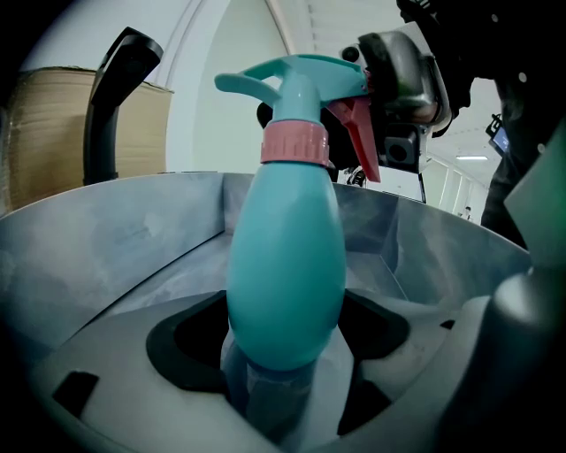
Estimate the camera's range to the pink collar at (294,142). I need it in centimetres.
about 6.7 cm

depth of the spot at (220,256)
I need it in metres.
about 0.213 m

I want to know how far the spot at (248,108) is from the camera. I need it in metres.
about 0.710 m

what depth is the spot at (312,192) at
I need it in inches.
about 2.7 in

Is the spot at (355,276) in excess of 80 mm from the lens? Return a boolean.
true

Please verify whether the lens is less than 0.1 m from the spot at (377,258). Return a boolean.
false

